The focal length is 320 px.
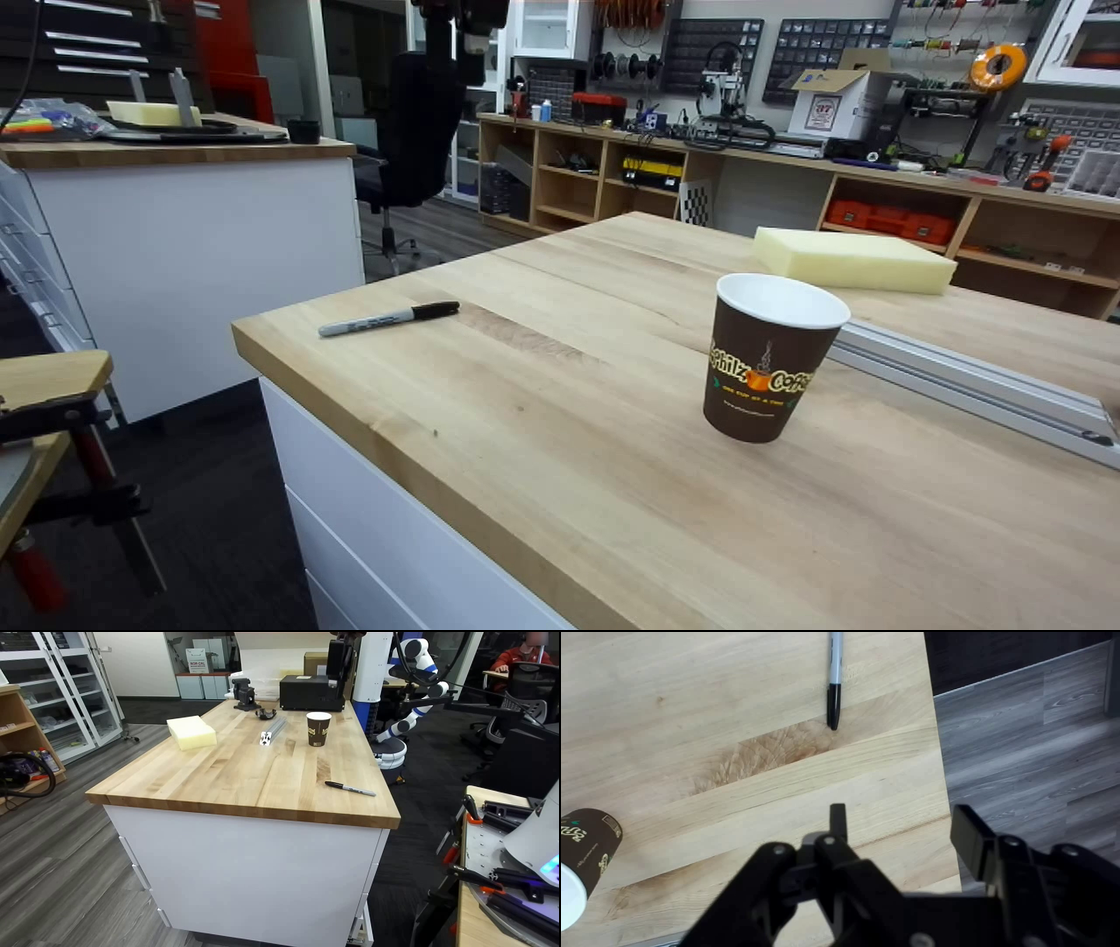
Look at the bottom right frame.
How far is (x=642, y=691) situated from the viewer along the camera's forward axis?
324 mm

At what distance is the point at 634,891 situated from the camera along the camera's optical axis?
1.346 ft

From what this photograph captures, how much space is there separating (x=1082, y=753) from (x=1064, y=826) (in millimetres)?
407

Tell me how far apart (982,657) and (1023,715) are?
329mm

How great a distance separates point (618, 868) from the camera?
394 mm

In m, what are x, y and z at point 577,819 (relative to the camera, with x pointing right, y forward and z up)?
(-0.273, 0.331, -0.030)

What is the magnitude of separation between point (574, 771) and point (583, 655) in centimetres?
12.1

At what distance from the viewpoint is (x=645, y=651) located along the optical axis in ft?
1.021

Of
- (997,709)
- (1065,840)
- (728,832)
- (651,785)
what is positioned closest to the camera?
(651,785)

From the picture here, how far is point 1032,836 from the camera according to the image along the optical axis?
66.17 inches

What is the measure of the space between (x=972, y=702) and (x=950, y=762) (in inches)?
10.43

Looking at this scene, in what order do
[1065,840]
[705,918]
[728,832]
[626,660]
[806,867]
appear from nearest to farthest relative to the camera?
[705,918], [806,867], [626,660], [728,832], [1065,840]

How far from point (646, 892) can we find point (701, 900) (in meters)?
0.067

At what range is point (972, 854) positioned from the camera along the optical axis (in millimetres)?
142

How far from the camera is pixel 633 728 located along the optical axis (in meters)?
0.335

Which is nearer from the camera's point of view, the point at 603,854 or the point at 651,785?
the point at 603,854

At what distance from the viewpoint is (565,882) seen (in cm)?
27.4

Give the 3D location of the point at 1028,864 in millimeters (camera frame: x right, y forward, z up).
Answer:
(59, 102, -23)

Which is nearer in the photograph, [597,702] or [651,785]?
[597,702]

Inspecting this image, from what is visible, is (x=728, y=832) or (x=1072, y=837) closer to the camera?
(x=728, y=832)

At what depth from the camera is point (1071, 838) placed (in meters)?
1.736

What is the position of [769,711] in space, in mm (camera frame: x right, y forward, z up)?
(-80, 353, 87)

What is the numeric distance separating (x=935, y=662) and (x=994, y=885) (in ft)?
4.248
